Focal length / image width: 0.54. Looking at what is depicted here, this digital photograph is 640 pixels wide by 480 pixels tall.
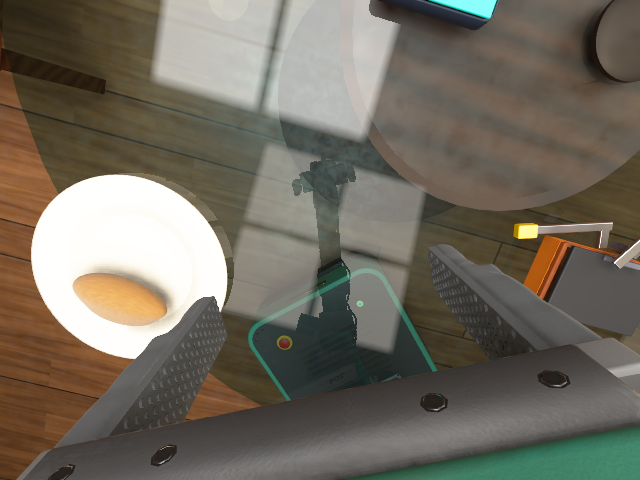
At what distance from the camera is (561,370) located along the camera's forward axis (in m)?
0.06

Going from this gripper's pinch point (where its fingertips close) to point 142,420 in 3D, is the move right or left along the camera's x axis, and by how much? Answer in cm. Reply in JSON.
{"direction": "left", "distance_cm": 5.6}

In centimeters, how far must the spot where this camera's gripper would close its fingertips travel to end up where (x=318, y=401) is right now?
11.4

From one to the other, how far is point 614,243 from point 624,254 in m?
0.04

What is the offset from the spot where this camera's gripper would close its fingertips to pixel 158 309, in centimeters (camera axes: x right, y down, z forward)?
(-21.2, 6.3, 27.8)

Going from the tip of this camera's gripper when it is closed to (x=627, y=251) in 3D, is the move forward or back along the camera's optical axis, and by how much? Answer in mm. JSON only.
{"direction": "forward", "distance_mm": 212}

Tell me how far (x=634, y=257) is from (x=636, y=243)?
0.02m

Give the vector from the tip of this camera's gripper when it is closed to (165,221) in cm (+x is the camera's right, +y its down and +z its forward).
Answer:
(-20.4, -5.2, 28.0)

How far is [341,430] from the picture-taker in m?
0.06

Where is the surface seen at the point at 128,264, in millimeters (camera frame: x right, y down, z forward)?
(-262, 33, 486)

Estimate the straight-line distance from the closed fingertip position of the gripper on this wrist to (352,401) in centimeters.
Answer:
11.6

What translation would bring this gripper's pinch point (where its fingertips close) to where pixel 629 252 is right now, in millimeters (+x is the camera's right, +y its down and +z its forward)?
(343, -13, 212)

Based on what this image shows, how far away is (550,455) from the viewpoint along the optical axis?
48mm

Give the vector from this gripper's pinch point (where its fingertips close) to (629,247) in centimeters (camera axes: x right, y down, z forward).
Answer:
(34.3, -1.9, 21.3)

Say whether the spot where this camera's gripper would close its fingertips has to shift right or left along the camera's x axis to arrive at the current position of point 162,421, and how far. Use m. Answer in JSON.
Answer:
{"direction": "left", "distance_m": 0.054}

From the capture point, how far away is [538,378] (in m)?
0.06

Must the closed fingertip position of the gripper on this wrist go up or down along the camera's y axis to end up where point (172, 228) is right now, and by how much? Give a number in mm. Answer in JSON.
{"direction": "up", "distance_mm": 42}

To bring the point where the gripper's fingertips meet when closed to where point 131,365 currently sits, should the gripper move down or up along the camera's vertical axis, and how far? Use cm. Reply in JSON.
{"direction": "down", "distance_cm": 1.8}

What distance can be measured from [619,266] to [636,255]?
0.079ft

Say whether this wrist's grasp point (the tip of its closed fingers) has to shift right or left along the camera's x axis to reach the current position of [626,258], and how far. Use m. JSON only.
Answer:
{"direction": "right", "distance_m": 0.341}
